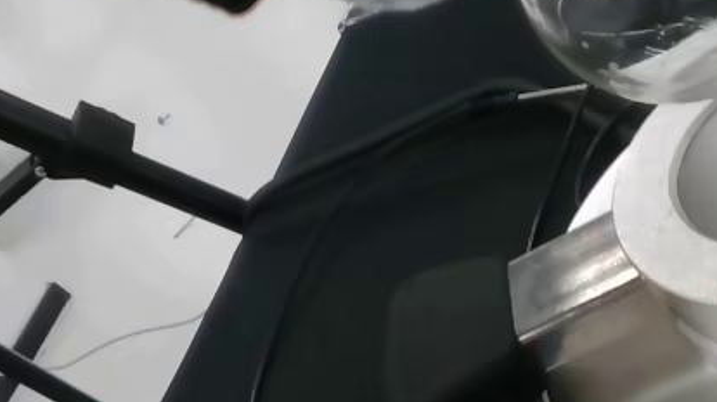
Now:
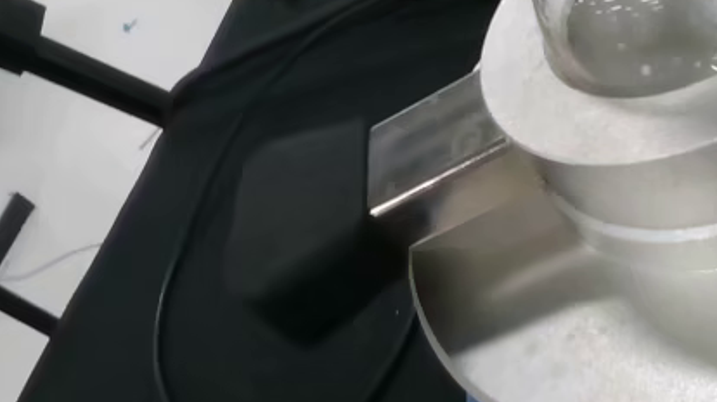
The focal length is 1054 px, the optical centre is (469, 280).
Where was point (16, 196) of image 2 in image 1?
[53, 286]
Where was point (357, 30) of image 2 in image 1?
[430, 144]
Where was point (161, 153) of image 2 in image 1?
[243, 258]
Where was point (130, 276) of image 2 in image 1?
[221, 376]
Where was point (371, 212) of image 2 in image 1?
[519, 338]
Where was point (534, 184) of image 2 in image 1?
[662, 314]
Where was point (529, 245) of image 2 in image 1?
[655, 364]
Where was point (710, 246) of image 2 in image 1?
out of view
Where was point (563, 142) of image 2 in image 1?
[699, 283]
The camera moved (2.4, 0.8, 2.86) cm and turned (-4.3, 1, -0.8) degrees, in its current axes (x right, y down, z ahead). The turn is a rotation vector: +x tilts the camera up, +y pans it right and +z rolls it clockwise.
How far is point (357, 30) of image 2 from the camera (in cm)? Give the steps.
Match in image 1: (430, 144)
Lens distortion: small
With the camera's turn undone = (430, 144) rotated by (4.3, -1, 0.8) degrees = (413, 62)
Shift in x = 413 - 357 = 56 px
Pixels from centre = 413 - 469 = -56 px
Depth = (focal length * move right - pixels from centre * move ahead) / shift = (1054 * 2.4 - (-56) * 2.86) / 56 = (2529.6 - (-160.16)) / 56 = 2689.76 / 56 = 48.0 cm
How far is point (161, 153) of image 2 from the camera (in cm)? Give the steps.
Match in image 1: (243, 258)
Lens distortion: small
With the camera's turn undone = (243, 258) rotated by (4.3, -1, 0.8) degrees = (223, 175)
Shift in x = 223 - 161 = 62 px
Pixels from centre = 223 - 469 = -246 px
Depth = (focal length * move right - pixels from centre * move ahead) / shift = (1054 * 2.4 - (-246) * 2.86) / 62 = (2529.6 - (-703.56)) / 62 = 3233.16 / 62 = 52.1 cm
